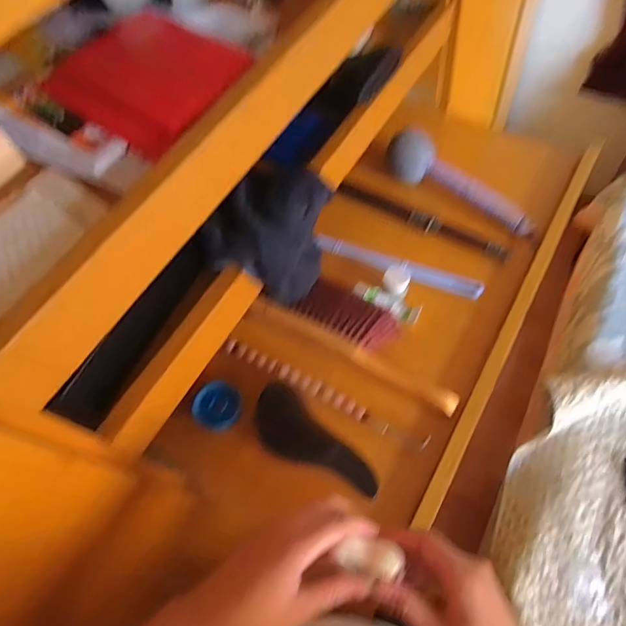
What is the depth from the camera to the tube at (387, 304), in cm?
60.9
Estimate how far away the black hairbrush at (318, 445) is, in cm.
52.0
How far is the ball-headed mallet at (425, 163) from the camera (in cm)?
67.5
